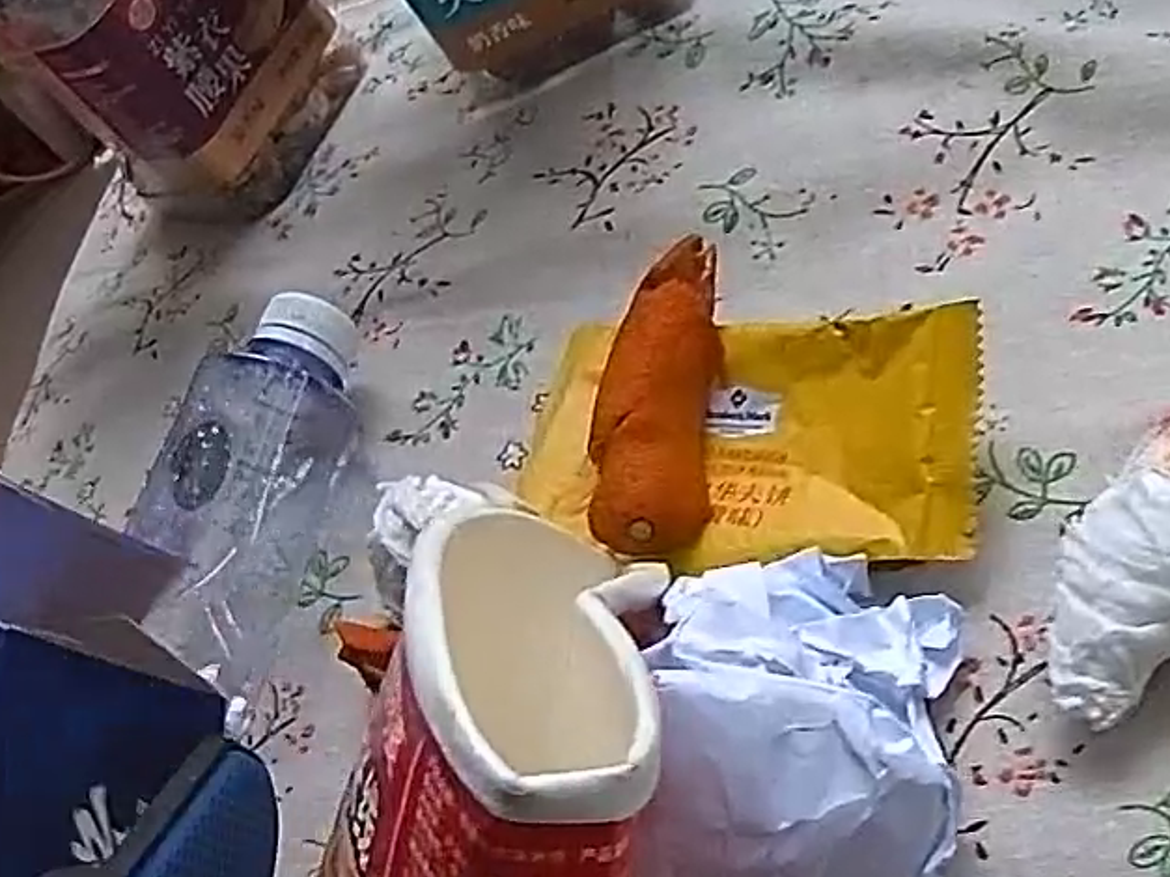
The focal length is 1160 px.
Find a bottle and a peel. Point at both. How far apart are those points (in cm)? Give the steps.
Bottle: at (247, 446), depth ≈ 30.7 cm
Peel: at (661, 409), depth ≈ 27.8 cm
Gap across the image ≈ 12.2 cm
Depth gap = 30.7 - 27.8 = 2.9 cm
Distance = √(gap across the image² + depth gap²) = √(12.2² + 2.9²) = 12.5 cm
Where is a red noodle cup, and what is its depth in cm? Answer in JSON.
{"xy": [499, 820], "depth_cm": 13.0}
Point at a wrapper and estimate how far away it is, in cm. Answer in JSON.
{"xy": [863, 409], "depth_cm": 27.1}
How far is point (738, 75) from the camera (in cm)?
36.4
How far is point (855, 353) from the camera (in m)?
0.277
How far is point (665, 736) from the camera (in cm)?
17.8
